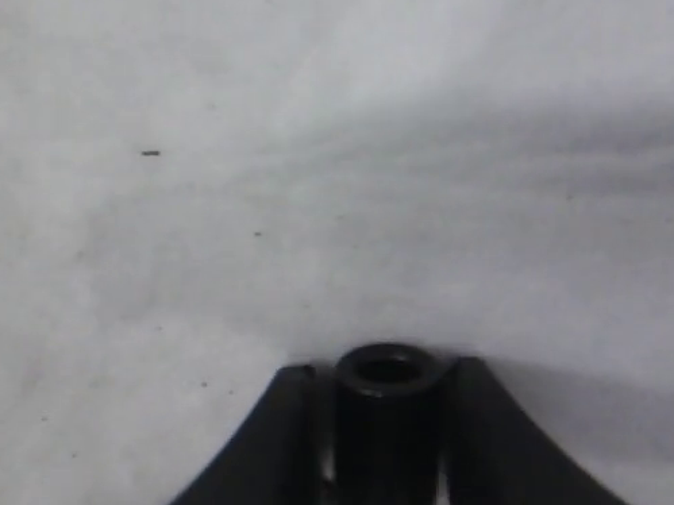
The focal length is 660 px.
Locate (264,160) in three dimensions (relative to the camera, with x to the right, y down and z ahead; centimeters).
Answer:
(-1.2, -1.6, 11.1)

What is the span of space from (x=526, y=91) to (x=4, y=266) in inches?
3.73

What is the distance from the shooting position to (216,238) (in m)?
0.116

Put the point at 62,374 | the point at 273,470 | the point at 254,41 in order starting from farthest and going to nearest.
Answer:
the point at 62,374 → the point at 254,41 → the point at 273,470

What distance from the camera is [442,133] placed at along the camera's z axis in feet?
0.351

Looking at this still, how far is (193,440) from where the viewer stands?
129mm

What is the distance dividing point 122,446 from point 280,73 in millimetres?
76

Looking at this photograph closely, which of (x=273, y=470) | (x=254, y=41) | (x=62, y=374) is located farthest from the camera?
(x=62, y=374)

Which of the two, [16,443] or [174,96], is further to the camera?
[16,443]

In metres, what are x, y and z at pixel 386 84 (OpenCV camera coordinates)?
(0.008, -0.027, 0.105)

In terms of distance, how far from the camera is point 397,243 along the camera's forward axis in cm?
11.4

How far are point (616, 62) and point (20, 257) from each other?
4.16 inches

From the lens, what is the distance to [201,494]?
0.080 meters

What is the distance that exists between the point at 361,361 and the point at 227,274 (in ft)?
0.092

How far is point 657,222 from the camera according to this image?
0.108 meters

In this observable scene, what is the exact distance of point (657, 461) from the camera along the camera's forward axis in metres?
0.121

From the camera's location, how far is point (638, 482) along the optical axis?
4.84 inches

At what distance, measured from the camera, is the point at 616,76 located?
101mm

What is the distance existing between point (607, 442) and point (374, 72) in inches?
3.09

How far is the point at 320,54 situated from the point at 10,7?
50 mm

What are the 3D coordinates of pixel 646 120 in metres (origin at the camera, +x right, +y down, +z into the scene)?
(0.050, -0.021, 0.103)

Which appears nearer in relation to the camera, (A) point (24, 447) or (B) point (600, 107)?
(B) point (600, 107)
